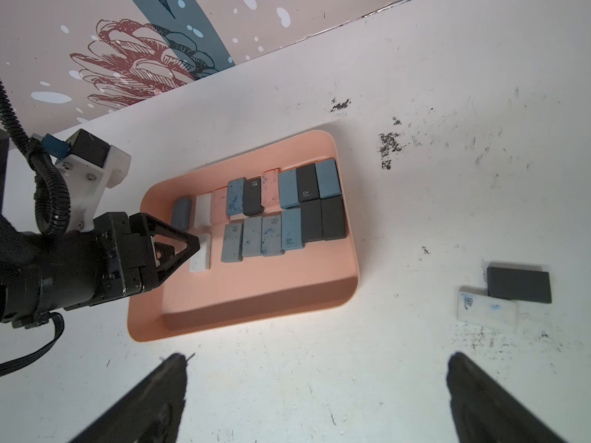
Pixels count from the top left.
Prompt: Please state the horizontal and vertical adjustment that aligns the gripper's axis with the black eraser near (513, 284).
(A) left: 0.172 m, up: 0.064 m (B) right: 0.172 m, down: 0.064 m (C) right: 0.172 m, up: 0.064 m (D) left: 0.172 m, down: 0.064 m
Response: B

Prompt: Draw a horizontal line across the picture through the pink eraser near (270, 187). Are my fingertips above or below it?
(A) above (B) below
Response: B

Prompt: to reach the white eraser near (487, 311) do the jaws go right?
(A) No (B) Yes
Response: B

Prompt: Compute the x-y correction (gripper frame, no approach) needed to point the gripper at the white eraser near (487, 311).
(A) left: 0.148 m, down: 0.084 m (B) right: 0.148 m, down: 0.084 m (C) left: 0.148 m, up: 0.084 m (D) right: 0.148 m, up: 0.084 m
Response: B

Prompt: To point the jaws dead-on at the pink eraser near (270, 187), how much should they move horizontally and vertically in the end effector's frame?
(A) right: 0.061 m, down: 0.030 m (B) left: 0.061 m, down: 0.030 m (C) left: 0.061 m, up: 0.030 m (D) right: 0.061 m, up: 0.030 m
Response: B

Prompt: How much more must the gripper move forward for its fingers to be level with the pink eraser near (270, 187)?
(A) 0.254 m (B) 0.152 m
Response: A

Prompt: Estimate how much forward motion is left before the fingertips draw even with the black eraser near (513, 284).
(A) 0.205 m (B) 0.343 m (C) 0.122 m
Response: C

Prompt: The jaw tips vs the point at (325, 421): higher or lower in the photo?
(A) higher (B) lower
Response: A

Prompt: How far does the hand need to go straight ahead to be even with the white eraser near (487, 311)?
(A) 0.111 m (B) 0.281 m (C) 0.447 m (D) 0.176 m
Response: A

